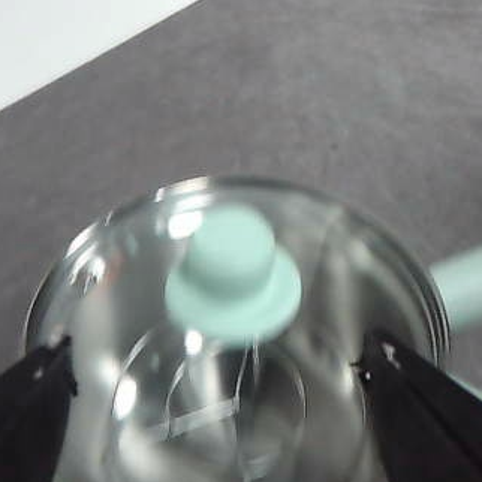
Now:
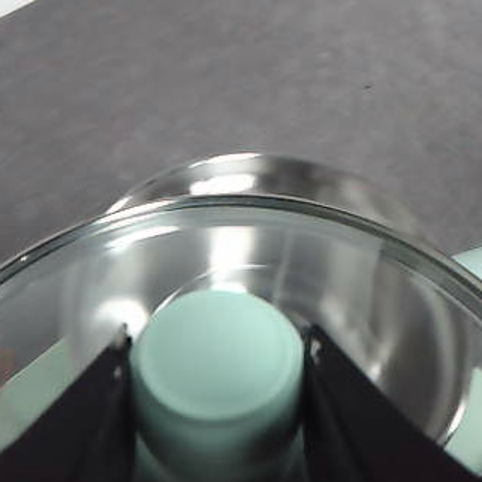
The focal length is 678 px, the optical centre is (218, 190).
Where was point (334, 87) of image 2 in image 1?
[302, 151]
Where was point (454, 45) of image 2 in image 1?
[414, 103]
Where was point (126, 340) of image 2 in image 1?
on the gripper
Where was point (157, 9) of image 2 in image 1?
[128, 100]
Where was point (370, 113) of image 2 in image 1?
[339, 170]
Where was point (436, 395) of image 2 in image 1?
moved
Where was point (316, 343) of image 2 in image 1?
on the gripper
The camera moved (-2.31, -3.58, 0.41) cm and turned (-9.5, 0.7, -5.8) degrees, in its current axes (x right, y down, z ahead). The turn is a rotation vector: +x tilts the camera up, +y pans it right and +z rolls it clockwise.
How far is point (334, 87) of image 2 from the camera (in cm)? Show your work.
In image 1: (302, 151)
Lens distortion: small
With the camera's turn undone = (302, 151) rotated by (9.5, -0.7, 5.8) degrees = (305, 45)
Shift in y = 45 - 87 = -42 px
Pixels from centre = 45 - 190 = -145 px
Depth = (focal length * move down - pixels from centre * move ahead) / shift = (678 * (-3.58) - (-145) * 0.41) / (-42) = (-2427.24 - (-59.45)) / (-42) = -2367.79 / (-42) = 56.4 cm
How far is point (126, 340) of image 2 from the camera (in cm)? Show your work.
In image 1: it moves with the camera, so can't triangulate
Depth by eye: about 11.5 cm
